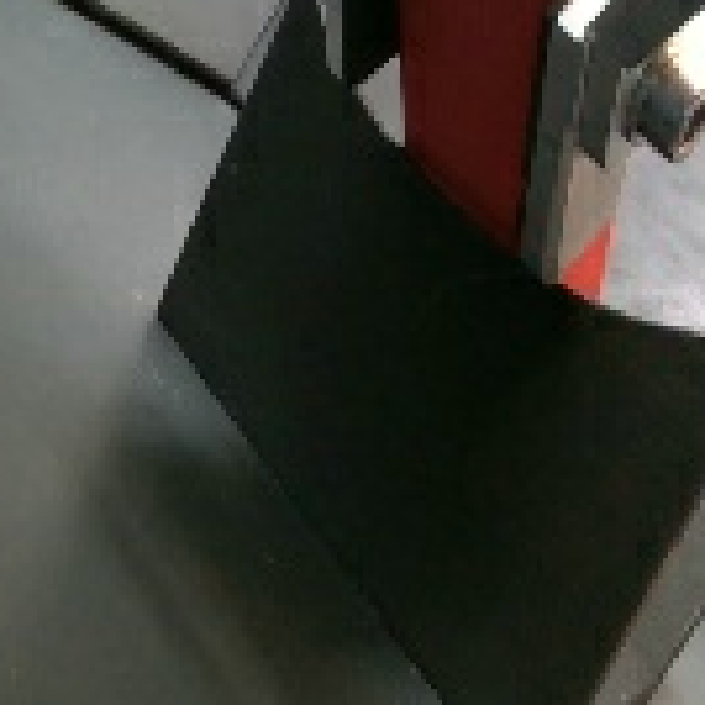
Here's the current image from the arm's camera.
| the surface at (318, 576) distance from lens | 15.8 centimetres |
| more remote of the surface at (97, 686) and the surface at (244, 470) | The surface at (244, 470) |
| d(the surface at (302, 176), the surface at (97, 686)) | 10.0 centimetres |
| depth excess of the surface at (302, 176) over the surface at (102, 549) | 5.7 centimetres |
| closest between the surface at (307, 134) and the surface at (386, 7) | The surface at (386, 7) |
| estimated 3D distance, the surface at (244, 470) to the surface at (318, 576) | 2.5 centimetres |
